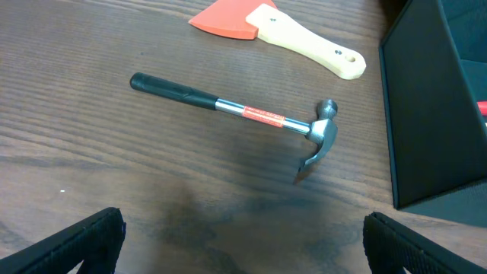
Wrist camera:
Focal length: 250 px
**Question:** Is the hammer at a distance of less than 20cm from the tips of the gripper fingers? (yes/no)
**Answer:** yes

